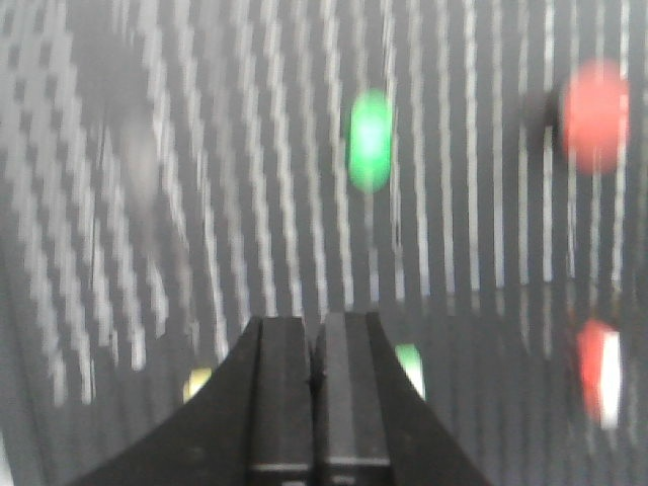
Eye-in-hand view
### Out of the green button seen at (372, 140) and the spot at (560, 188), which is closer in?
The green button seen at (372, 140).

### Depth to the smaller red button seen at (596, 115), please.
27.4 centimeters.

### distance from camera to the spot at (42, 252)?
28.3 centimeters.

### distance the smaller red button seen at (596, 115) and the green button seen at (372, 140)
12.4 centimeters.

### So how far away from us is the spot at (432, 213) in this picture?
30.0 centimeters.

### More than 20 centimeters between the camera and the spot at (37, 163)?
Yes.

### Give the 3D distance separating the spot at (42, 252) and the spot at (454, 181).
24.0 centimeters.

